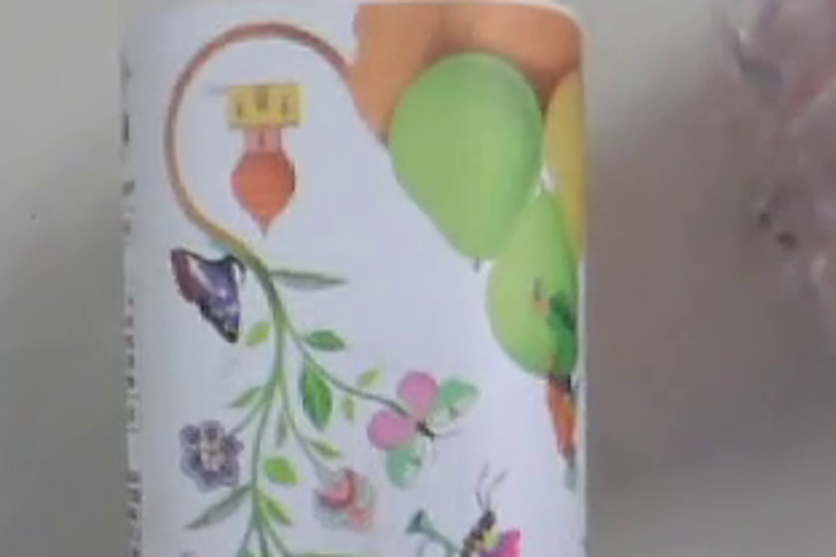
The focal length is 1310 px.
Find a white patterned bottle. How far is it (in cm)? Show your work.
Position in the image: (355, 87)
Edges: (135, 519), (583, 515)
Size in the image = sqrt((583 - 135)^2 + (519 - 515)^2) = 448 px
Real size ≈ 5.7 cm
Depth = focal length * real size / size in the image = 1310 * 5.7 / 448 = 16.7 cm
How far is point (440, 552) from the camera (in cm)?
15.9
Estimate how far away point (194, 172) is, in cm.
16.2
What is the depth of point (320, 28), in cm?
15.8
